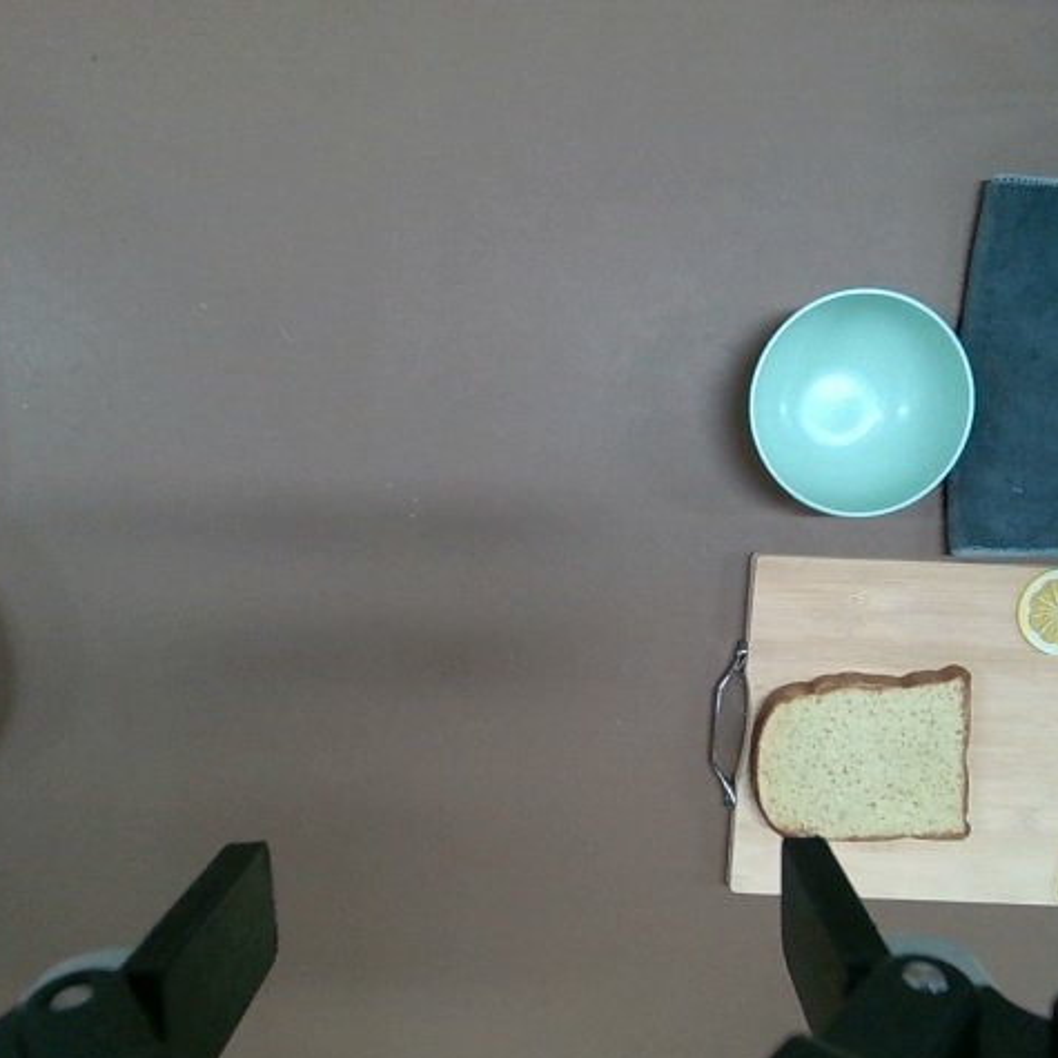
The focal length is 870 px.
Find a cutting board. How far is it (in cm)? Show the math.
Location: (889, 618)
Opposite edges: (976, 900), (991, 564)
Apparent size = √((991 − 976)² + (900 − 564)²) = 336 px
Physical size ≈ 23.6 cm
Distance = focal length × physical size ÷ apparent size = 870 × 23.6 ÷ 336 = 61.1 cm
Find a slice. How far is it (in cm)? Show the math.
Location: (860, 756)
Opposite edges: (753, 752), (965, 752)
Apparent size = 965 − 753 = 212 px
Physical size ≈ 14.6 cm
Distance = focal length × physical size ÷ apparent size = 870 × 14.6 ÷ 212 = 59.9 cm
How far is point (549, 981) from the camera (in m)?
0.61
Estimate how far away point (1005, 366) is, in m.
0.55
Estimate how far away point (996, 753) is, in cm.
57.9
